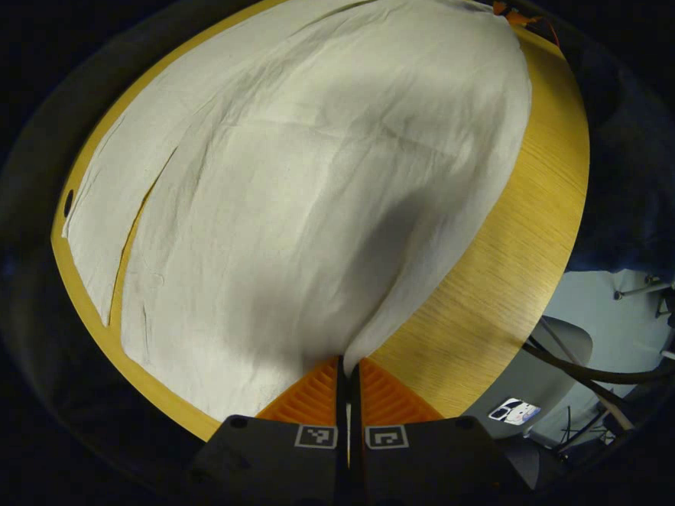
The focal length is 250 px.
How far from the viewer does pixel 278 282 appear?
0.473 feet

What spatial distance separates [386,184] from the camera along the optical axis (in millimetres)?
129

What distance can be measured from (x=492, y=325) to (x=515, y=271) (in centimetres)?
3.8

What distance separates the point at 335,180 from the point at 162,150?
19.3 centimetres

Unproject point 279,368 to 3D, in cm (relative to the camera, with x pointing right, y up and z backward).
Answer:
(-4.1, -8.8, -14.6)

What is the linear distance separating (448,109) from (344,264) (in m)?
0.13

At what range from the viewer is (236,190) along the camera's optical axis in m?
0.15

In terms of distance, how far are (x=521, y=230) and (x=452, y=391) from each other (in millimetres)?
121

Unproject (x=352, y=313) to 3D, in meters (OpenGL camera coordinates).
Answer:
(0.008, -0.038, -0.134)

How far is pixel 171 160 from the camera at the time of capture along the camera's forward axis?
173 millimetres

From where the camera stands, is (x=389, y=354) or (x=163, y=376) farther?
(x=163, y=376)

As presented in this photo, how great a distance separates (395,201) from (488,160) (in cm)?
6.6

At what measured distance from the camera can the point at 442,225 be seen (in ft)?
0.40

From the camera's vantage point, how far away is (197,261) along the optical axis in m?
0.16

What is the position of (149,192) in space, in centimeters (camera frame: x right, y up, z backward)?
(-18.4, 6.7, -18.0)

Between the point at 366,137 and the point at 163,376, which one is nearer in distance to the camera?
the point at 366,137

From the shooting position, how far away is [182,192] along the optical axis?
0.548 feet

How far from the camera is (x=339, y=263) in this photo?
0.14 m

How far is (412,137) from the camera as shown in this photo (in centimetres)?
12.5

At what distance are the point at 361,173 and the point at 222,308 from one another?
136mm
